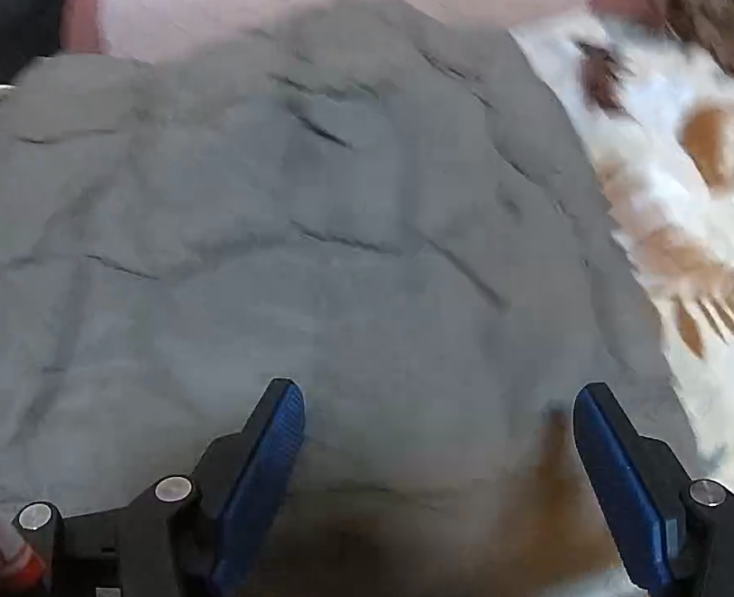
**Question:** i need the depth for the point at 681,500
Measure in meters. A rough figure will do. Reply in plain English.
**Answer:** From the viewpoint of this photo, the point at 681,500 is 0.07 m away.

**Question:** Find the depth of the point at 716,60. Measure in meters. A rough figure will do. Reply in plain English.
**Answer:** The camera sees the point at 716,60 at a depth of 0.39 m.

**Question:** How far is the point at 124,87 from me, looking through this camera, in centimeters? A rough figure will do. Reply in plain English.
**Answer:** In this image, the depth of the point at 124,87 is roughly 26 cm.

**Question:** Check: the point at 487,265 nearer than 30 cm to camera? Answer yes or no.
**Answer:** yes

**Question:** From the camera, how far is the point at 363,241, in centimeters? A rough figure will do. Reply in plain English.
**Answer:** In camera coordinates, the point at 363,241 has a depth of 19 cm.

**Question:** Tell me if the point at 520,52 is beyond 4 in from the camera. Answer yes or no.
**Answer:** yes

